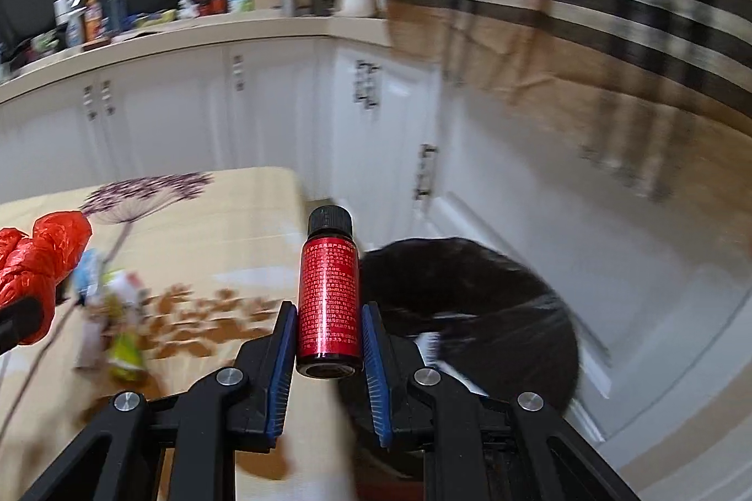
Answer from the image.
the small red bottle @ x=327, y=303 how wide
Report lengths in mm. Format: JSON
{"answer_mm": 22}
I want the one farther from the camera, the black-lined trash bin @ x=484, y=291 or the small red bottle @ x=327, y=303. Format: JSON
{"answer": "black-lined trash bin"}
Using depth, how far is the small red bottle @ x=327, y=303 from the black-lined trash bin @ x=484, y=291, in mm? Format: JSON
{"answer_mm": 350}
